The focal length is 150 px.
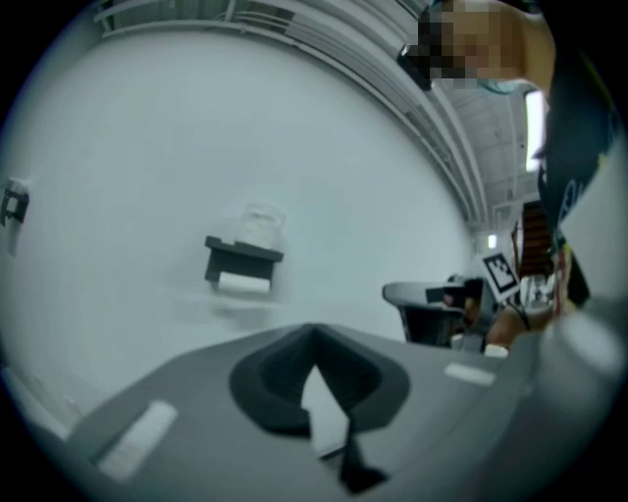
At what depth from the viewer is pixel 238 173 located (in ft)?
1.25

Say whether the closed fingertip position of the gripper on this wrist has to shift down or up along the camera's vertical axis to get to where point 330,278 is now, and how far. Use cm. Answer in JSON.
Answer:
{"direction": "down", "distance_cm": 4.5}

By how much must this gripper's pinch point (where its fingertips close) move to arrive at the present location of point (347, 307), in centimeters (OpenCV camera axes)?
(11.1, 15.9, 41.1)

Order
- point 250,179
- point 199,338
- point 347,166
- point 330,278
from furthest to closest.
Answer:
point 347,166, point 330,278, point 250,179, point 199,338

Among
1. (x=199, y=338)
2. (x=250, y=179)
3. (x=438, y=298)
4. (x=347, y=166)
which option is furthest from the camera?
(x=347, y=166)

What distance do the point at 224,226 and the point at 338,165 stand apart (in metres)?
0.49

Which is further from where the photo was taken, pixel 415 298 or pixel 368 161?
pixel 368 161

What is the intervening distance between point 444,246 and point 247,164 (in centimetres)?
158.2

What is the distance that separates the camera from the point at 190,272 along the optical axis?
0.31 m

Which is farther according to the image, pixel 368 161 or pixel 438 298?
pixel 368 161

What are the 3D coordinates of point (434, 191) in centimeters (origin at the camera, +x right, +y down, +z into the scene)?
(112.6, -55.7, 113.3)

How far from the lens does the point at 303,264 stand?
1.492 ft

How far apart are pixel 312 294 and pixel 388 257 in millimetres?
420

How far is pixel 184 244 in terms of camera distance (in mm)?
305

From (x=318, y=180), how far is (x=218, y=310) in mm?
519

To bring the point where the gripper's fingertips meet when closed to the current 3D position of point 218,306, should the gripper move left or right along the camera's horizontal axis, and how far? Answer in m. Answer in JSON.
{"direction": "left", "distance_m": 0.260}

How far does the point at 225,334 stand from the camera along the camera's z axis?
32.7 cm

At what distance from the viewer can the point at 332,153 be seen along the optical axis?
55.6 centimetres

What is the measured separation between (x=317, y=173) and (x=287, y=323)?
0.52 metres

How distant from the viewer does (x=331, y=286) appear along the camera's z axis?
19.49 inches

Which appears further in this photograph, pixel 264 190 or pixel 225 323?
pixel 264 190

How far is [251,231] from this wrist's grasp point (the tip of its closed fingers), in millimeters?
261

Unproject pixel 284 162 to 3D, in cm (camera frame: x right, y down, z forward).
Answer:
(-10.7, -29.8, 45.3)

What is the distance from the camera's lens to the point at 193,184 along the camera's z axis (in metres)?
0.32

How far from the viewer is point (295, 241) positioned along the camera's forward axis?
45.0cm

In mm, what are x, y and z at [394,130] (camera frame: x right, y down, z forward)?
(631, -952, 905)

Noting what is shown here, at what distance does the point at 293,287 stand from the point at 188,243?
0.31 metres
